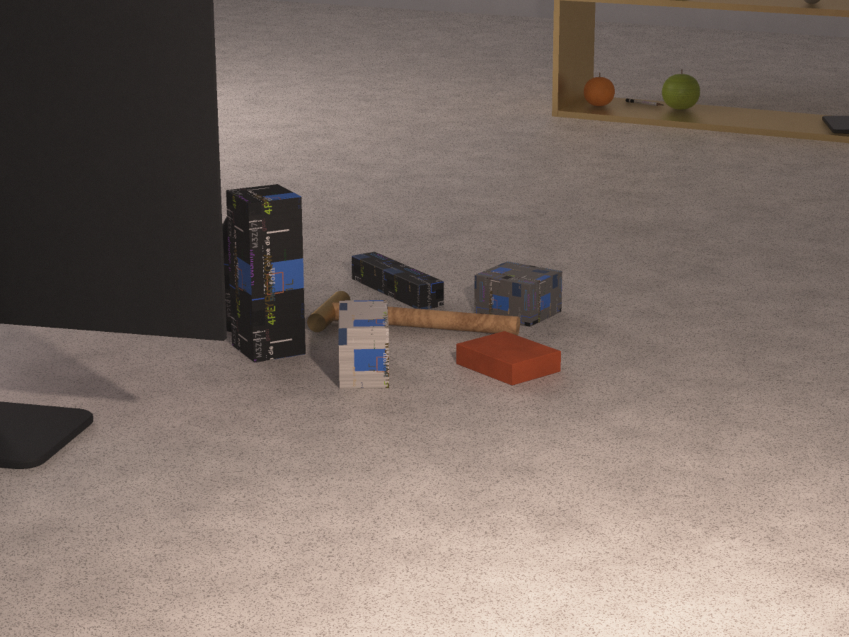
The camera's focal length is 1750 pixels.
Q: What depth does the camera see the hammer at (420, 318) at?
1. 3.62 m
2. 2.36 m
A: 2
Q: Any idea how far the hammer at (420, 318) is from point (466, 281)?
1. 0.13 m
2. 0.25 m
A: 2
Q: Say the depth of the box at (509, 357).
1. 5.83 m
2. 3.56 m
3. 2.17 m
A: 3
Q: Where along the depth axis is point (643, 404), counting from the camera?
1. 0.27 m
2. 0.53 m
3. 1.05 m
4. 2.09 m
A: 4
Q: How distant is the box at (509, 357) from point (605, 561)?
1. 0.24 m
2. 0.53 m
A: 2
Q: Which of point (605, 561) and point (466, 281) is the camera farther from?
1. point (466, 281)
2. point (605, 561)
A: 1
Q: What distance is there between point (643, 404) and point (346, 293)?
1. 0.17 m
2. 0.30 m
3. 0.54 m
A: 3
